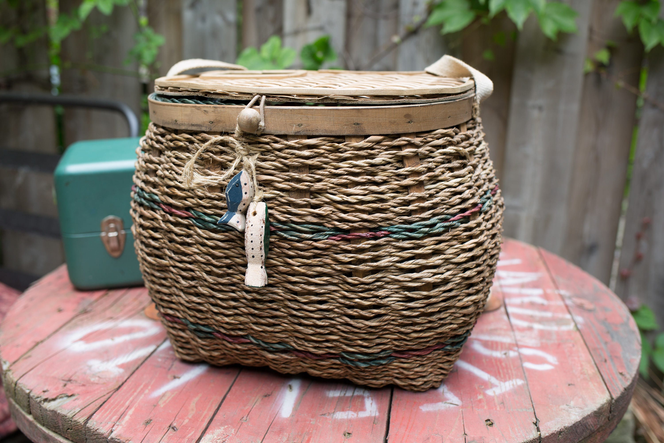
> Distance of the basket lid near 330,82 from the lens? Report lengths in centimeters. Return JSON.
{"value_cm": 70.4}
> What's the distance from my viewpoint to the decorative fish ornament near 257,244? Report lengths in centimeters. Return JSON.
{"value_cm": 64.3}
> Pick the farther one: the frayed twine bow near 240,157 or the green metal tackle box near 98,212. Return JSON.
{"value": "green metal tackle box"}
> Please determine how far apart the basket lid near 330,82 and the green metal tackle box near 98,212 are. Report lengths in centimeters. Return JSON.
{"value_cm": 37.8}
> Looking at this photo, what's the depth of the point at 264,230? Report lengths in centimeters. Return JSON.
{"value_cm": 64.3}
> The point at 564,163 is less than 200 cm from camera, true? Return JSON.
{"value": true}
